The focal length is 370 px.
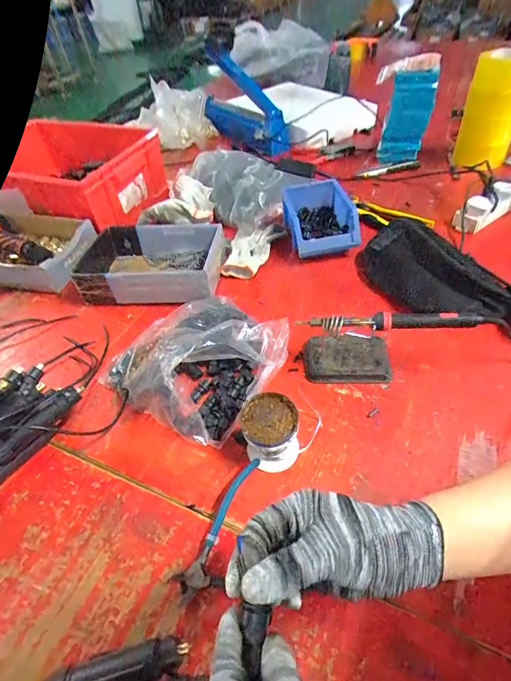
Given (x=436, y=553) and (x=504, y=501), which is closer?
(x=436, y=553)

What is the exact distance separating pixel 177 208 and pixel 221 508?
63.7cm

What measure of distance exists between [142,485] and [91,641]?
0.15 metres

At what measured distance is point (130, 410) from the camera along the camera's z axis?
0.53 metres

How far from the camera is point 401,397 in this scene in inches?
20.00

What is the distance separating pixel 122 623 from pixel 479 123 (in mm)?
1018

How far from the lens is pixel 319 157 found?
1.02 metres

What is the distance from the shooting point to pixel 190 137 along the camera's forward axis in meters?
1.11

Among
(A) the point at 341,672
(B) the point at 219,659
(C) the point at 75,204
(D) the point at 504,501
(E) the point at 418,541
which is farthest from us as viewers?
(C) the point at 75,204

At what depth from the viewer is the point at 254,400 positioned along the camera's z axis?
447 mm

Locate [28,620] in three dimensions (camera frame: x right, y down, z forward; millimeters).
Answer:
(-225, 277, 368)

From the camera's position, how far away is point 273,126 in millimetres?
1012

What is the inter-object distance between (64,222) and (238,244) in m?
0.40

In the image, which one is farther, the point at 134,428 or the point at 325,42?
the point at 325,42

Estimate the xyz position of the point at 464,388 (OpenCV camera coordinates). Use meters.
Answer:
(0.287, 0.066, 0.511)

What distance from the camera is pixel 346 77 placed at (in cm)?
120.9

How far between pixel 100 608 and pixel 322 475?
26.8 cm

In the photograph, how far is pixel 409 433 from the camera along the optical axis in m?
0.47

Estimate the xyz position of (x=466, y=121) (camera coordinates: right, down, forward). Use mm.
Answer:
(418, -434, 737)

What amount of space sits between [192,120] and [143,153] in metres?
0.35

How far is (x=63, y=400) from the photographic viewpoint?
1.539 feet

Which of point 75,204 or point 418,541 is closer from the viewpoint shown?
point 418,541

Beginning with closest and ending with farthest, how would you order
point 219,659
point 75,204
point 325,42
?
point 219,659, point 75,204, point 325,42
